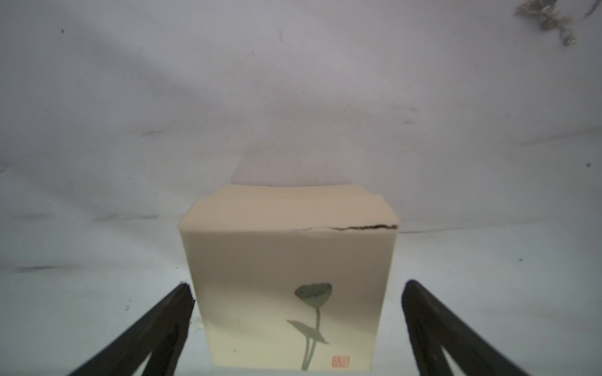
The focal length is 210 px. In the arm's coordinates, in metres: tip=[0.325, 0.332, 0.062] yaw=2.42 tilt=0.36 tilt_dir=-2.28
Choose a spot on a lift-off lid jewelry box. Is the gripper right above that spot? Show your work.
Lift-off lid jewelry box: pixel (287, 260)
Where the gripper would land: (295, 300)
Gap right in the picture ≈ -0.004 m
Gap up in the picture ≈ 0.021 m
Picture right, in the arm's axes = (cos(yaw), sin(yaw)) = (cos(2.42), sin(2.42)) = (-0.751, 0.661)
Picture up, in the arm's axes = (-sin(yaw), cos(yaw)) = (-0.661, -0.751)
Move = gap right × picture right + gap up × picture up = -0.004 × (-0.751, 0.661) + 0.021 × (-0.661, -0.751) = (-0.011, -0.018) m
Target = tip + move = (0.325, 0.332) + (-0.011, -0.018) = (0.314, 0.314) m
Length of the move = √((-0.011)² + (-0.018)²) = 0.021 m
Lined up (within 0.02 m)? 0.021 ≥ 0.02, so no
